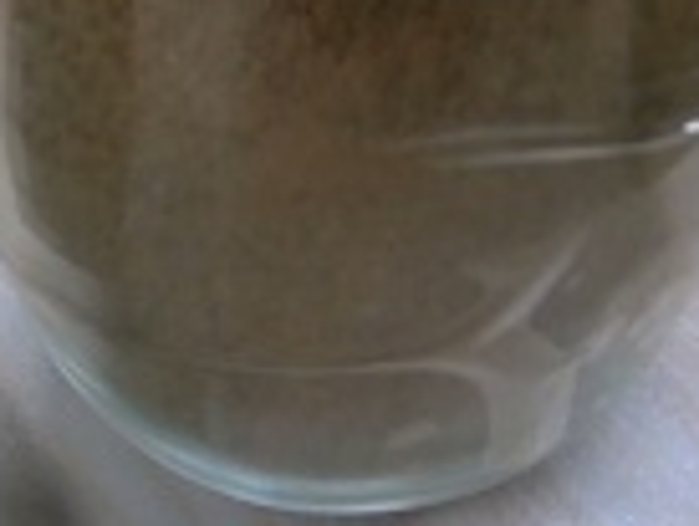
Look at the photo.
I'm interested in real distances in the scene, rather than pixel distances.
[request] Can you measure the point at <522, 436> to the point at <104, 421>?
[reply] ~1.7 inches
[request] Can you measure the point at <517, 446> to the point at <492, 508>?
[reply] ~0.3 inches
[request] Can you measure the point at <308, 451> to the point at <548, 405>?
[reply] ~0.9 inches
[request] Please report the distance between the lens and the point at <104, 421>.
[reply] ~4.7 inches
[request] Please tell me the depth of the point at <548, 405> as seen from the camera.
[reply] ~4.3 inches
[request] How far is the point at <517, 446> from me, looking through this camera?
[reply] ~4.3 inches
